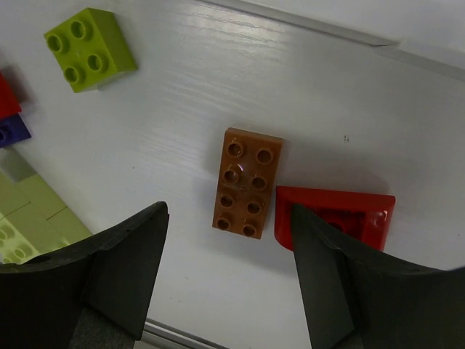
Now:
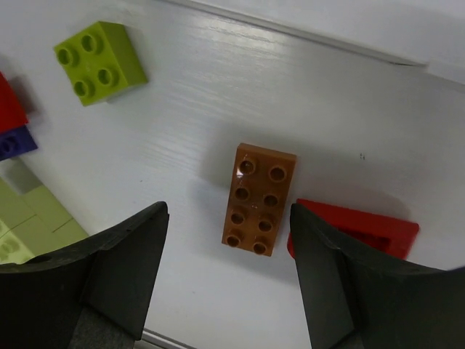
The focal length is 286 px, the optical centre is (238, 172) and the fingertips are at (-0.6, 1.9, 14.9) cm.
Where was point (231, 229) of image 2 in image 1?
[221, 212]
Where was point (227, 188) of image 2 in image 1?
[216, 172]
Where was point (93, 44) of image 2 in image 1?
[82, 30]
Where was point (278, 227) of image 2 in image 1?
[267, 209]
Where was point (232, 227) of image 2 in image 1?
[222, 210]
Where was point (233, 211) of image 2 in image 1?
[223, 195]
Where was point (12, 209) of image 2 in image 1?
[7, 197]
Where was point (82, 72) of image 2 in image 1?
[72, 58]
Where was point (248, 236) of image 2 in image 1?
[237, 219]
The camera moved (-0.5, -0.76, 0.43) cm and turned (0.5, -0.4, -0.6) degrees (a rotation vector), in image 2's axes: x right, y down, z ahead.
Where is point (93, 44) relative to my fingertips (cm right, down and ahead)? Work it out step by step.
Same point in image 1: (82, 30)
Lens distortion: small
Corrected for the turn = (82, 30) rotated by (-0.5, 0.4, 0.6) degrees = (87, 32)
Disparity in y = 32 - 44 = -12 px
Pixels from centre = 32 - 172 = -140 px
Depth = (focal length · move down - pixels from centre · move ahead) / disparity = (286 · (-0.76) - (-140) · 0.43) / (-12) = (-217.36 - (-60.2)) / (-12) = -157.16 / (-12) = 13.1 cm
Right of the camera ≈ -6.8 cm
Down from the camera ≈ -5.9 cm
From the fingertips = (right, down, depth) - fingertips = (-6.8, -5.9, 13.1) - (-0.6, 1.9, 14.9) = (-6.2, -7.8, -1.8) cm
Would the fingertips close on that exact spot? no
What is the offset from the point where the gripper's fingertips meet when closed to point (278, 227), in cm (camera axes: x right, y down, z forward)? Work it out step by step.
Same point in image 1: (267, 209)
Lens distortion: small
Corrected for the turn = (267, 209) rotated by (-0.5, 0.4, 0.6) degrees = (269, 212)
Disparity in y = 212 - 227 = -15 px
Pixels from centre = 212 - 172 = 40 px
Depth = (focal length · move down - pixels from centre · move ahead) / disparity = (286 · (-0.76) - 40 · 0.43) / (-15) = (-217.36 - 17.2) / (-15) = -234.56 / (-15) = 15.6 cm
Right of the camera = (x - centre x) · depth / focal length = (278 - 238) · 15.6 / 286 = 2.2 cm
Down from the camera = (y - centre y) · depth / focal length = (227 - 172) · 15.6 / 286 = 3.0 cm
From the fingertips = (right, down, depth) - fingertips = (2.2, 3.0, 15.6) - (-0.6, 1.9, 14.9) = (2.8, 1.1, 0.7) cm
Would the fingertips close on that exact spot? maybe
